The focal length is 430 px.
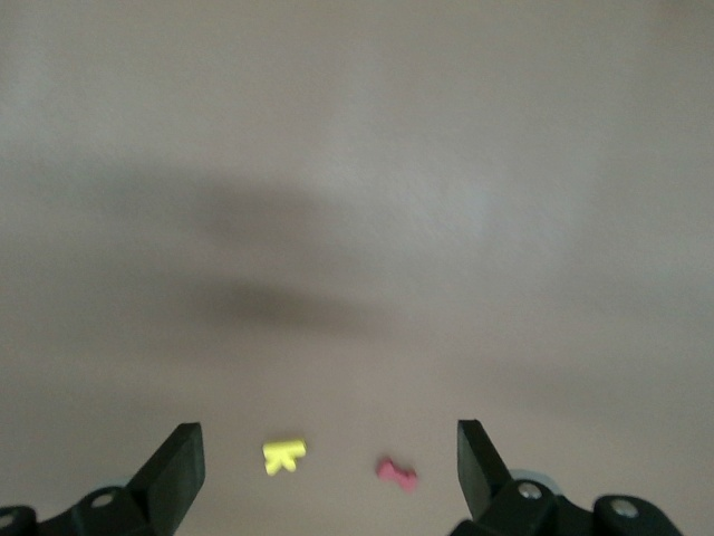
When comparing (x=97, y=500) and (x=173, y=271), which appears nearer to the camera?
(x=97, y=500)

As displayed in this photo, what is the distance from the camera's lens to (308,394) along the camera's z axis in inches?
13.18

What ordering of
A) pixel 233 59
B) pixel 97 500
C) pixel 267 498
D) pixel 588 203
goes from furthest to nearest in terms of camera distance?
pixel 267 498 → pixel 588 203 → pixel 233 59 → pixel 97 500

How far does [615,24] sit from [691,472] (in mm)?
359

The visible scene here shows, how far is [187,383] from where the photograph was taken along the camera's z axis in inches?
12.98

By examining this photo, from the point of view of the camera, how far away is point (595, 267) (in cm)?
32.9

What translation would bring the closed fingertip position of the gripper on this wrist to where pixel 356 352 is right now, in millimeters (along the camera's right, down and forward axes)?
(8, 3, 168)

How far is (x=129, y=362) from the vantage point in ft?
1.070

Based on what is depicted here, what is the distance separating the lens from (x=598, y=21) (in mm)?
305

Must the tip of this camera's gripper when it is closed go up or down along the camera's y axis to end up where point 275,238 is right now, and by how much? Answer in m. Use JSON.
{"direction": "up", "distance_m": 0.083}

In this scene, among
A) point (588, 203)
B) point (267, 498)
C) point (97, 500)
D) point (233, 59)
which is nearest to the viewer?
point (97, 500)

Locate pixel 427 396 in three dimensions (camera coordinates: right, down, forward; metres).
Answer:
(0.054, 0.100, 0.338)

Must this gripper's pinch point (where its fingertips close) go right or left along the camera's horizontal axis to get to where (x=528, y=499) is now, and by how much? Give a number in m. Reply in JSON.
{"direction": "right", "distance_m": 0.050}

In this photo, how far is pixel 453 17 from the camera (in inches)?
11.86

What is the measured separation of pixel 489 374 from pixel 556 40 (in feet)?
0.823

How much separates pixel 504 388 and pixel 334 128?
237 millimetres

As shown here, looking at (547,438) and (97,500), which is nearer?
(97,500)

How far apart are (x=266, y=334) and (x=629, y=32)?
1.130 feet

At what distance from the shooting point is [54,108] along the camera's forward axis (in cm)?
30.0

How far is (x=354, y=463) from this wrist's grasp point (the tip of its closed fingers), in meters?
0.204

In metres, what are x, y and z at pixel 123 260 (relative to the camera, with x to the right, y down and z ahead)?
(-0.174, -0.007, 0.316)

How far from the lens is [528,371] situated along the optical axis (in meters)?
0.338

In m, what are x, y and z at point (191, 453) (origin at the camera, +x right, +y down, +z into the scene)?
(-0.054, 0.059, 0.138)

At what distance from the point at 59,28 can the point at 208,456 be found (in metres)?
0.327

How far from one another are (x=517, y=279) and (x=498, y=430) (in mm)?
122

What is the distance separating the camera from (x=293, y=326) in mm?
327
